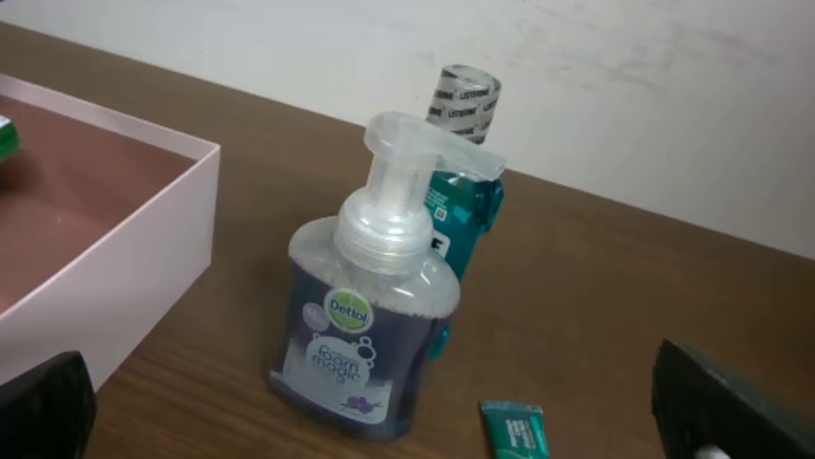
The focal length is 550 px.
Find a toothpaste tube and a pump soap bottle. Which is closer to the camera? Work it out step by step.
Toothpaste tube: pixel (511, 417), depth ≈ 30.0 cm
Pump soap bottle: pixel (377, 290), depth ≈ 23.6 cm
Depths: 23.6 < 30.0
Closer to the camera: pump soap bottle
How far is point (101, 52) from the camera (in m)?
0.68
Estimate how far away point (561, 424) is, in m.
0.32
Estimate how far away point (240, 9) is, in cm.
62.4
